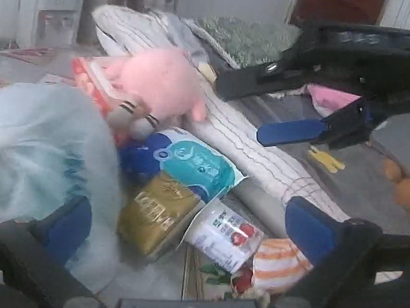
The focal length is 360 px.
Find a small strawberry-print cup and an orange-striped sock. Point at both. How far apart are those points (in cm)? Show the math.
Small strawberry-print cup: pixel (223, 232), depth: about 32.8 cm
Orange-striped sock: pixel (281, 259), depth: about 30.0 cm
Difference in the image plane: about 5.4 cm
Depth difference = 32.8 - 30.0 = 2.8 cm
Total distance = sqrt(difference in the image plane^2 + depth difference^2) = sqrt(5.4^2 + 2.8^2) = 6.1 cm
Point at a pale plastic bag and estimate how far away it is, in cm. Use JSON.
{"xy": [2, 160], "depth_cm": 23.1}
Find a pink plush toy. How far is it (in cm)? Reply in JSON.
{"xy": [166, 83], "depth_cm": 42.0}
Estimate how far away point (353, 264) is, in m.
0.074
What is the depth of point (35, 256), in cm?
7.8
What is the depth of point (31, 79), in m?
0.524
